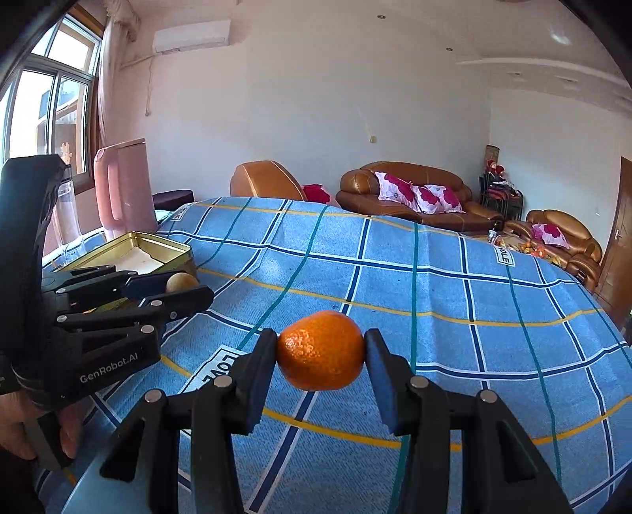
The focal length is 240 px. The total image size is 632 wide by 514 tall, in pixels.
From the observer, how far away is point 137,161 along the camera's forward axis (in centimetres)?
35.5

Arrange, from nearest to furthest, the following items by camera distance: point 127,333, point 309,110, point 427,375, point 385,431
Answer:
point 127,333
point 385,431
point 427,375
point 309,110

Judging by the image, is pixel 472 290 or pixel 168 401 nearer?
pixel 168 401

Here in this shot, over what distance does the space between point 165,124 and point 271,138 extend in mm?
1140

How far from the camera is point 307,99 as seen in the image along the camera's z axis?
209.8 centimetres

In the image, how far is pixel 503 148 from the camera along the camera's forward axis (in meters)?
2.865

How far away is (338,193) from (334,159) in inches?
15.64

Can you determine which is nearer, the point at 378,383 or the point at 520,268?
the point at 378,383

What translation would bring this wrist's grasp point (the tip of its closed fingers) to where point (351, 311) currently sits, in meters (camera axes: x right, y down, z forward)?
(0.035, 0.007, 0.136)

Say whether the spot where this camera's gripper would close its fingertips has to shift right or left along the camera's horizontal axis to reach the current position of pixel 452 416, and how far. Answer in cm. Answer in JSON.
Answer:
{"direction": "right", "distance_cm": 4.1}

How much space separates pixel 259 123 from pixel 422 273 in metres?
2.450

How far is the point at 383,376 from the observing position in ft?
0.268

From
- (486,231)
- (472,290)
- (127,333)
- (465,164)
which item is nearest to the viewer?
(127,333)

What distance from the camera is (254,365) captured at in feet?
0.272

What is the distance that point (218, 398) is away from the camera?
0.063 m

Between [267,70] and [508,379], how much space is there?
2.799 m

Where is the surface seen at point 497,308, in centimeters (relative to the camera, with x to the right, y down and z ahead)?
(23.0, 4.6, 24.9)

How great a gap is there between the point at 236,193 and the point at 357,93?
1919 millimetres

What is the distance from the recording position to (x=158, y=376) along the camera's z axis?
0.165m

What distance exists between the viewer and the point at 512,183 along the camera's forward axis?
9.421ft

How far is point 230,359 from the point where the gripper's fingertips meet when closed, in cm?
11.2

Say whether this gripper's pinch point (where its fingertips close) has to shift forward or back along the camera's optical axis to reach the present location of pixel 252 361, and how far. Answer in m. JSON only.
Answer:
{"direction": "back", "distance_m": 0.045}

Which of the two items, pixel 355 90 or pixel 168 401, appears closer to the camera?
pixel 168 401

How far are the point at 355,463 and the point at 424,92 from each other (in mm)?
3695

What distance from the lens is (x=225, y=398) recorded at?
6.6 centimetres

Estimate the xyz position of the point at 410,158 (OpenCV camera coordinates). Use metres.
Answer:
(1.213, -1.500, 2.797)

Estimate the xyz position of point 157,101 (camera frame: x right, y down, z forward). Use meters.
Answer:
(-1.602, -1.697, 1.541)
